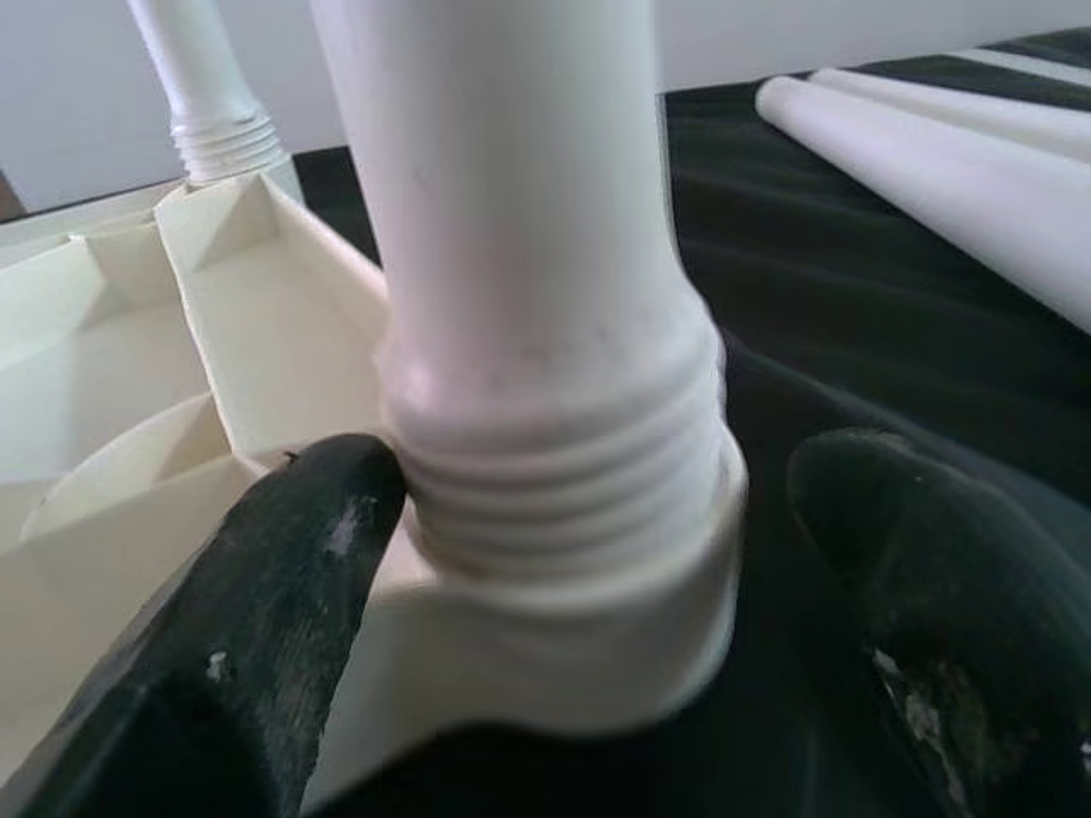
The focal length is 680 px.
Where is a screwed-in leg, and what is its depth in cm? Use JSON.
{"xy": [513, 256], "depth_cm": 7.0}
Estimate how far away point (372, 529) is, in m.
0.082
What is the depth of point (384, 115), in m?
0.070
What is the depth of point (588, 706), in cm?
10.0
